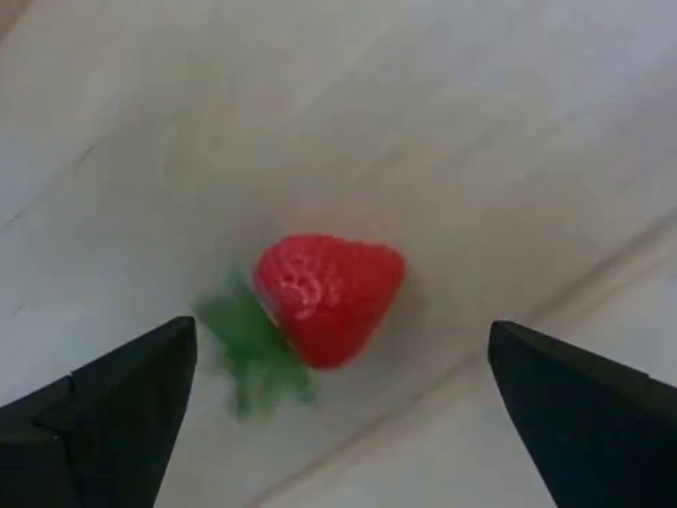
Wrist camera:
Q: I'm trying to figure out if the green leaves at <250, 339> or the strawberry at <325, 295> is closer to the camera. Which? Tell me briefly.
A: the strawberry
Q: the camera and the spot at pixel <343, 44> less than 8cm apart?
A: No.
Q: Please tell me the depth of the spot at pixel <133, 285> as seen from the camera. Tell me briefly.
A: The depth is 12.2cm.
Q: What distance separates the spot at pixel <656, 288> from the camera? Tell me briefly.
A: 11.5cm.
